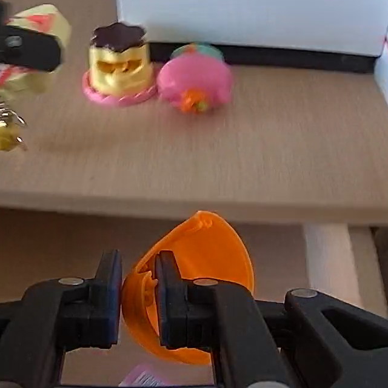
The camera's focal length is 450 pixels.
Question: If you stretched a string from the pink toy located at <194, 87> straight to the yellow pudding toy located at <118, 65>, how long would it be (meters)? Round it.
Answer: 0.06 meters.

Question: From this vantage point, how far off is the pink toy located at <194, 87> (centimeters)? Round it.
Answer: 31 centimeters.

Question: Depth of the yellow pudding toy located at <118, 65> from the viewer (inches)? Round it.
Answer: 13 inches.

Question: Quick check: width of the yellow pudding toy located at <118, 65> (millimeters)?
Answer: 48 millimeters.

